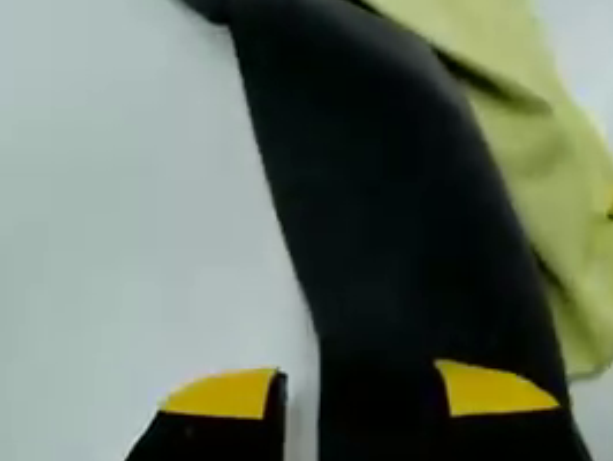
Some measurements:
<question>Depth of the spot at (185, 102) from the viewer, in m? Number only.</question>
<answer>0.209</answer>
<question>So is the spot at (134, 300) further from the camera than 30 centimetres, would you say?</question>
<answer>No</answer>
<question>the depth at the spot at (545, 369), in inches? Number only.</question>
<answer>5.1</answer>
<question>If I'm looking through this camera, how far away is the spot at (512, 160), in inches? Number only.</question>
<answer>6.2</answer>
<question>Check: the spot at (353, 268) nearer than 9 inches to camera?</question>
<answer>Yes</answer>
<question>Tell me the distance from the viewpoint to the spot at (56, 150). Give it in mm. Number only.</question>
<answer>196</answer>
